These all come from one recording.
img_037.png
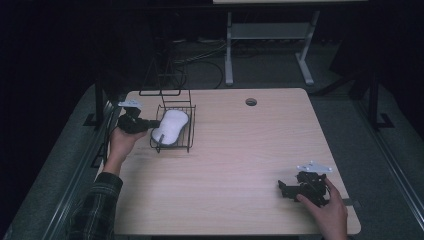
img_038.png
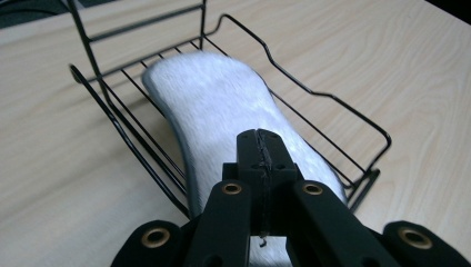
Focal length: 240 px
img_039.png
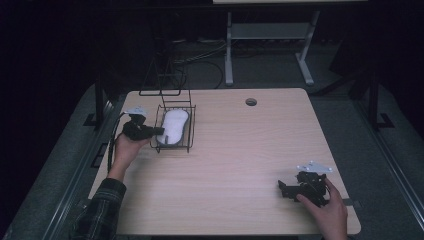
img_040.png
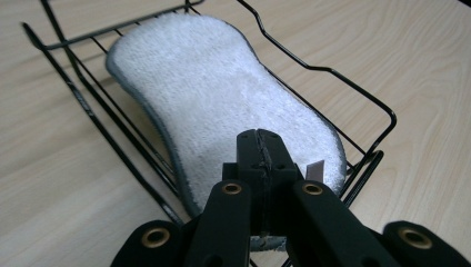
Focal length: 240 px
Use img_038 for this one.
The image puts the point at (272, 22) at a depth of 33.5 cm.
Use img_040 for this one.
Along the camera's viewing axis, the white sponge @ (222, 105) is 14.3 cm out.
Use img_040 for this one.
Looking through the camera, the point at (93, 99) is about 18.0 cm away.
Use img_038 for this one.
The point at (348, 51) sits 33.1 cm from the camera.
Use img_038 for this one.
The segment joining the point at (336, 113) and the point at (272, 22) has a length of 16.2 cm.
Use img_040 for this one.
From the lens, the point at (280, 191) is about 7.8 cm away.
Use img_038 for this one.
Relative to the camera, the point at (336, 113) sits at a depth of 26.1 cm.
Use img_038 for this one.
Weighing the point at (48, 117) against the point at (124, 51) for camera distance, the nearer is the point at (48, 117).
